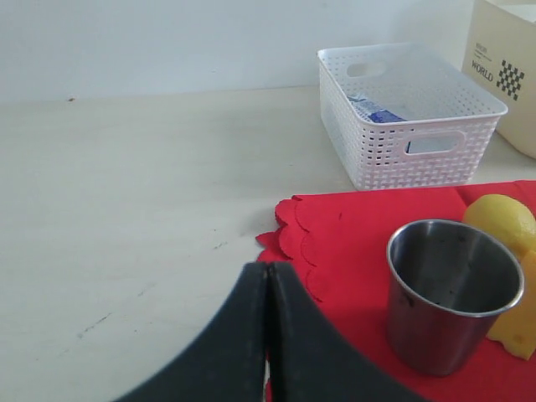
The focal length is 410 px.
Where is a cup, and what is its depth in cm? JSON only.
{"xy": [456, 278], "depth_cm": 28.9}
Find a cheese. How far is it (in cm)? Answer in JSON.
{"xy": [514, 327], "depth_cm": 28.8}
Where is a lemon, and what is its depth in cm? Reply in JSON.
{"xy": [499, 215], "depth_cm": 32.6}
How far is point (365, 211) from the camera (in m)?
0.396
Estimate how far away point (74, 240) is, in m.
0.398
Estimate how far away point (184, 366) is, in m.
0.067
